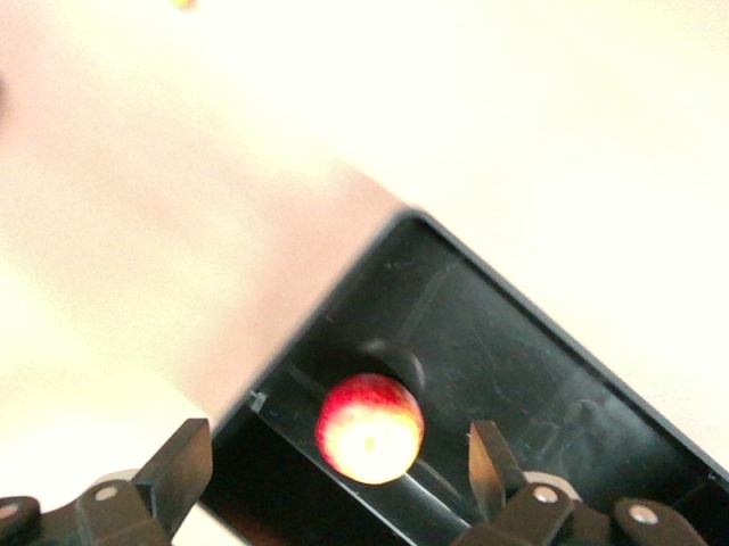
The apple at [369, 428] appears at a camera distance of 29.3 cm.
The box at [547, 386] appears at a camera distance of 33.4 cm.
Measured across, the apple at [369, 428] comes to 7.3 cm.
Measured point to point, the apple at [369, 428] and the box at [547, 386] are 14.3 cm apart.
